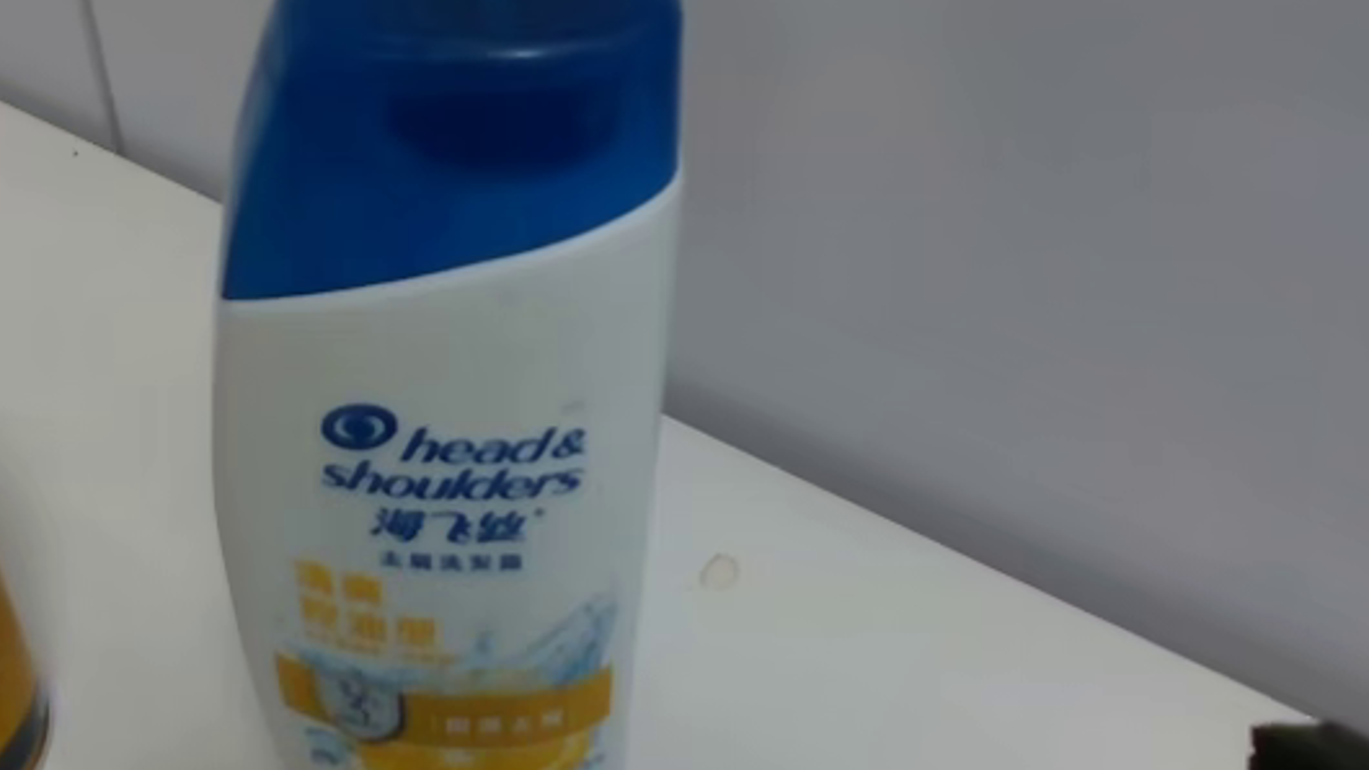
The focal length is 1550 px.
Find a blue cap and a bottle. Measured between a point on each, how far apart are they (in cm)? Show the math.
Blue cap: at (445, 120), depth ≈ 15.8 cm
Bottle: at (450, 215), depth ≈ 16.5 cm
Offset across the image ≈ 0.8 cm
Depth offset = 16.5 - 15.8 = 0.7 cm
Straight-line distance = √(offset across the image² + depth offset²) = √(0.8² + 0.7²) = 1.1 cm
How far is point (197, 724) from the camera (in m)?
0.312
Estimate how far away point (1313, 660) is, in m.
0.338
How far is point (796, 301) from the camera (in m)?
0.348
